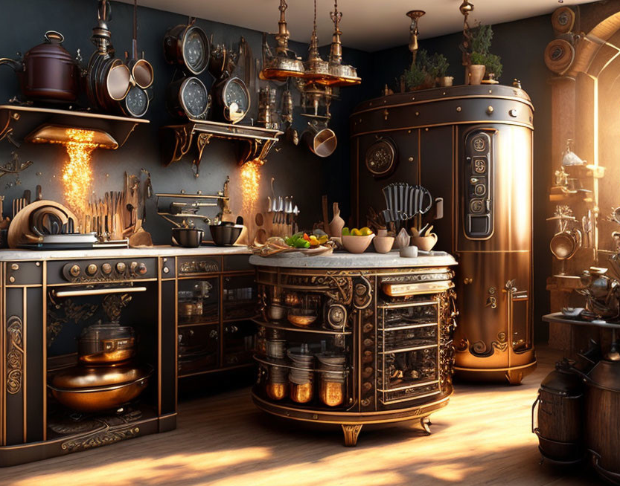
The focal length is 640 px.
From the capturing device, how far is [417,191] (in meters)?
5.34

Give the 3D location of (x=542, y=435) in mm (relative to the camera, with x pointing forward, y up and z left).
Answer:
(3316, -995, -1197)

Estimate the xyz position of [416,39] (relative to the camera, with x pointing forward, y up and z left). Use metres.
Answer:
(5.74, 1.82, -0.95)

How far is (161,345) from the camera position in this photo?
4.06 m

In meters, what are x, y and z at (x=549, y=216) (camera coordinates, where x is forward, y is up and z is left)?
(5.85, 0.24, -2.18)

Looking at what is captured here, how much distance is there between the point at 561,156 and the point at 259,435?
3.66 metres

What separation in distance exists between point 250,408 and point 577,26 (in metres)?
4.23

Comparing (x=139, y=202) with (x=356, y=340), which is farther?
(x=139, y=202)

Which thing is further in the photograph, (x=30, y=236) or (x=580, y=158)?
(x=580, y=158)

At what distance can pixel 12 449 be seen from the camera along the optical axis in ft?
11.6

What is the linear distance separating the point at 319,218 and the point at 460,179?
166 cm

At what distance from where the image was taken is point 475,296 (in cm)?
518

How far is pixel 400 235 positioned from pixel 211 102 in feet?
6.91

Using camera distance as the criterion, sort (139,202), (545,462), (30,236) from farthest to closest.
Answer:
(139,202) > (30,236) > (545,462)

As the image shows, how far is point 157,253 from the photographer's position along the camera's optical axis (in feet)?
13.2

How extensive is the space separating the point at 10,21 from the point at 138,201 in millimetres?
1546

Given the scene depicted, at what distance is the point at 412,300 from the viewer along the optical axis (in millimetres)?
3889

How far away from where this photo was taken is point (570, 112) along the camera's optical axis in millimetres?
5690

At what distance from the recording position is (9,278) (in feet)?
11.5

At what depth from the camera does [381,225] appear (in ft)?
18.7

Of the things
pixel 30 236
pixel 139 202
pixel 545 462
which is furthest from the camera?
pixel 139 202

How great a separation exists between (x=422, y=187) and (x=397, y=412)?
2191 millimetres
